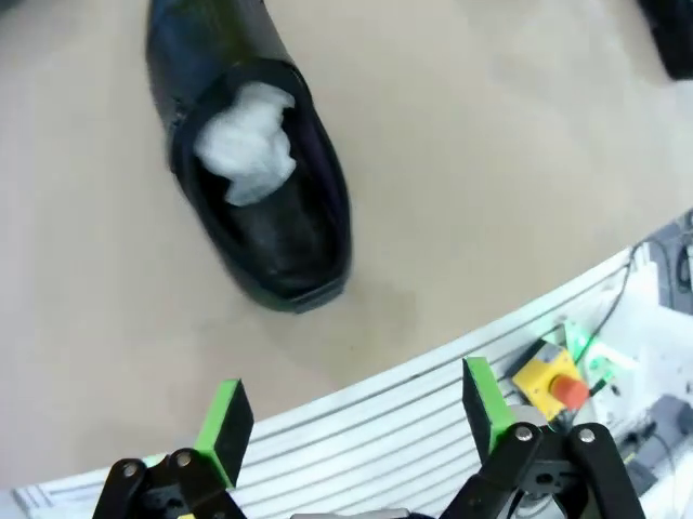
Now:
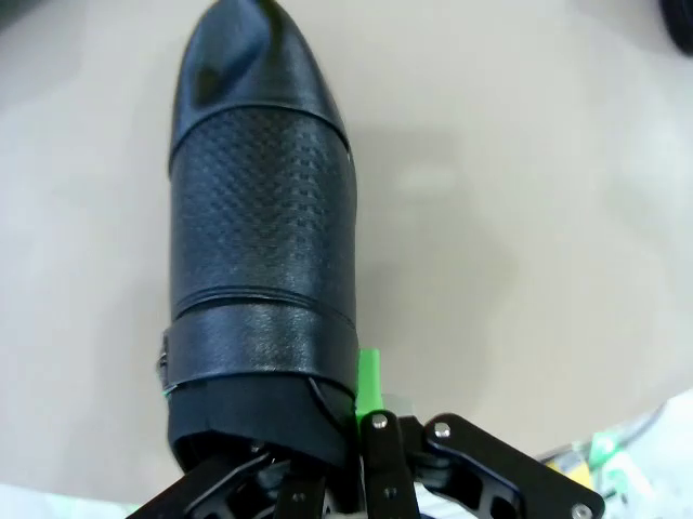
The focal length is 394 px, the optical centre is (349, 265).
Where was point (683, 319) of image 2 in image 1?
[601, 170]
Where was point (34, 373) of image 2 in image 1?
[25, 323]
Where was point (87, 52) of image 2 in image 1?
[80, 19]
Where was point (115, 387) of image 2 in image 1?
[110, 307]
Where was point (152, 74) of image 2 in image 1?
[138, 26]
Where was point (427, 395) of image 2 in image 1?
[397, 249]
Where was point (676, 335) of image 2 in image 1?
[599, 185]
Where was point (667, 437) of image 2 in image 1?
[635, 316]
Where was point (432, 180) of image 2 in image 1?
[361, 71]
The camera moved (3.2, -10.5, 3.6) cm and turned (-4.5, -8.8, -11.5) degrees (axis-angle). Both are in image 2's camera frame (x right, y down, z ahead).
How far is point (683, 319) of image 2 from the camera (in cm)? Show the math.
Match in image 1: (601, 170)
Lens distortion: too large to triangulate
Depth by eye ≈ 23.9 cm
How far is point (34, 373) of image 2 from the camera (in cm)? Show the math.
Match in image 1: (25, 323)
Lens distortion: too large to triangulate
Depth by eye ≈ 22.6 cm
